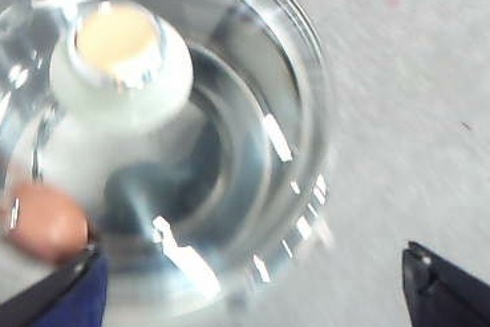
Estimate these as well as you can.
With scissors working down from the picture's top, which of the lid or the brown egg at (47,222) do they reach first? the lid
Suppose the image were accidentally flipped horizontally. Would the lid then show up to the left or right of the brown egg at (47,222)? left
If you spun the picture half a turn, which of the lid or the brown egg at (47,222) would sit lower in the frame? the lid
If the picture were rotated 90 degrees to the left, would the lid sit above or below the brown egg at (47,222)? above
